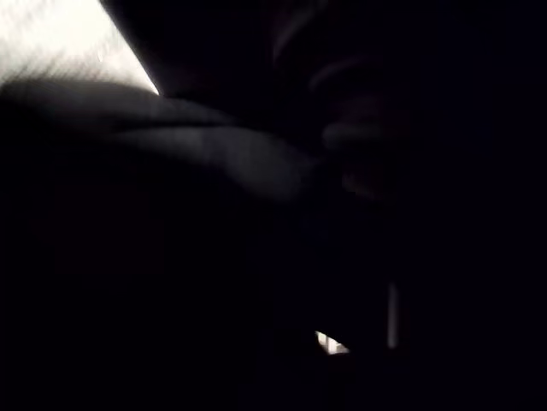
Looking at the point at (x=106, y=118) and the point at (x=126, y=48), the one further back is the point at (x=106, y=118).
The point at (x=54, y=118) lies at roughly 89 millimetres from the camera.
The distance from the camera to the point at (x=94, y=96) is 90 millimetres.
